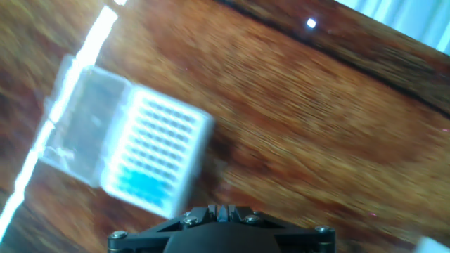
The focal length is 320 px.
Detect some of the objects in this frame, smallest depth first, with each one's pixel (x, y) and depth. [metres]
1. white object: [154, 164]; 0.337 m
2. white pipette tip box: [145, 147]; 0.338 m

